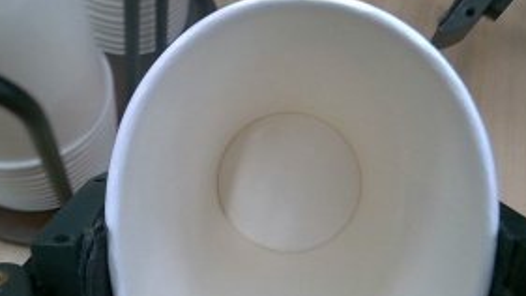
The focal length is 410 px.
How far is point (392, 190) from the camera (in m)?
0.104
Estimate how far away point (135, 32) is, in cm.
16.6
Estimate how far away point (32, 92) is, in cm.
12.8
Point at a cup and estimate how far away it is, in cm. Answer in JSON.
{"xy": [294, 208], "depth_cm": 14.0}
